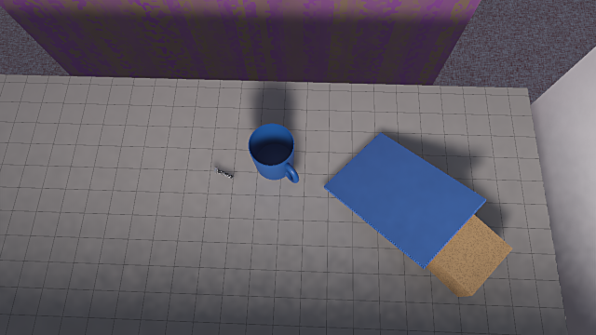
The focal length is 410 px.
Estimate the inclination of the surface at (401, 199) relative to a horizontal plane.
Approx. 19 deg.

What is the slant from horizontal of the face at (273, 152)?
Approx. 0 deg.

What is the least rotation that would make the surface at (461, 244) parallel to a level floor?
Approx. 0 deg.

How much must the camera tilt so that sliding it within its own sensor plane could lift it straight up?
Approx. 71 deg.

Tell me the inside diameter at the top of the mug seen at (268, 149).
Approx. 71 mm.

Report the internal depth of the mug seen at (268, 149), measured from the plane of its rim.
Approx. 76 mm.

